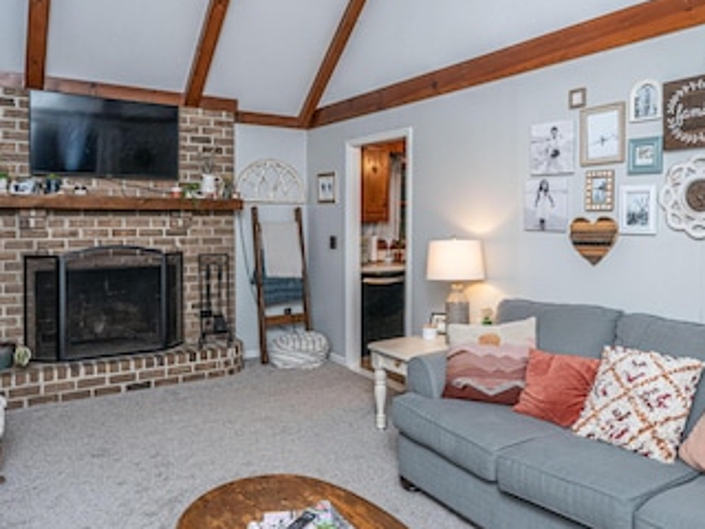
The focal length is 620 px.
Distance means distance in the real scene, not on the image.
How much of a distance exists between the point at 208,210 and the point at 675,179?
12.8ft

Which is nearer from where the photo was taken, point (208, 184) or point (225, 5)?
point (225, 5)

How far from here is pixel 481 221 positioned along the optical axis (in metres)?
4.01

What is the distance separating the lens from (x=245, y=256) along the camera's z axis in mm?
5941

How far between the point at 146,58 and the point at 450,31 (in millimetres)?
2440

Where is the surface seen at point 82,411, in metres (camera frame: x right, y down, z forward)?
(-1.86, 0.99, 4.60)

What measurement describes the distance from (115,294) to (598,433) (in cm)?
405

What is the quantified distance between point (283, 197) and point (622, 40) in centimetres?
374

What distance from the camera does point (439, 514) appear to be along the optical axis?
9.52ft

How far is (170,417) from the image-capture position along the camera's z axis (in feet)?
14.3

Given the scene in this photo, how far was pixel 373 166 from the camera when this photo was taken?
622 centimetres

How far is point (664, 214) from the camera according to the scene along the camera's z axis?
9.42 feet

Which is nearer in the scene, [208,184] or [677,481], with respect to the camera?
[677,481]

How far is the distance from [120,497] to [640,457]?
2.39m

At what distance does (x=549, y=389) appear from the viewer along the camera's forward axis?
2809mm

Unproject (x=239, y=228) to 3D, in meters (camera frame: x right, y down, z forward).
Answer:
(-1.04, -0.36, 5.87)

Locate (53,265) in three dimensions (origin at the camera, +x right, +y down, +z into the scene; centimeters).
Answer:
(-230, -2, 505)

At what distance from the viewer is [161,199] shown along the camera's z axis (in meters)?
5.21

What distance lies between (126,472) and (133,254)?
227 centimetres

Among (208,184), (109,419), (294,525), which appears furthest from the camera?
(208,184)

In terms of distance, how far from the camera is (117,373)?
5.01m

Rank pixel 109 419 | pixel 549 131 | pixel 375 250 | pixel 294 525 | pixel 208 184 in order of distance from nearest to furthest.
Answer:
pixel 294 525, pixel 549 131, pixel 109 419, pixel 208 184, pixel 375 250

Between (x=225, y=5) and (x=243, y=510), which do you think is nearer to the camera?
(x=243, y=510)
